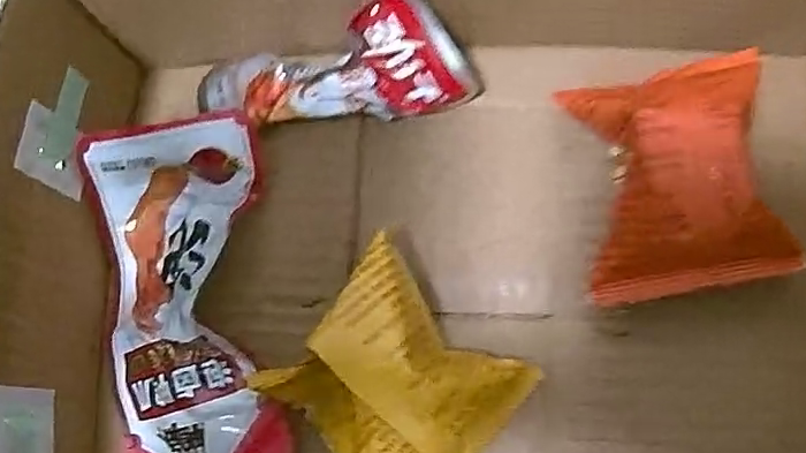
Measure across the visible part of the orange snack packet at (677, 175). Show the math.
Physical size ≈ 8.1 cm
Endpoints: (656, 75), (701, 288)
Size in the image = sqrt((701 - 656)^2 + (288 - 75)^2) = 218 px
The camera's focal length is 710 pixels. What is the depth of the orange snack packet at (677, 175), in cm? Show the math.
Depth = focal length * physical size / size in the image = 710 * 8.1 / 218 = 26.4 cm
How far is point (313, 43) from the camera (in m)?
0.30
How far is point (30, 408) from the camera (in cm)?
24.7
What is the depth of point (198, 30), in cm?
28.2
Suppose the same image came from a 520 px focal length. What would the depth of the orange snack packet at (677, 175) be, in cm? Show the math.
Depth = focal length * physical size / size in the image = 520 * 8.1 / 218 = 19.3 cm
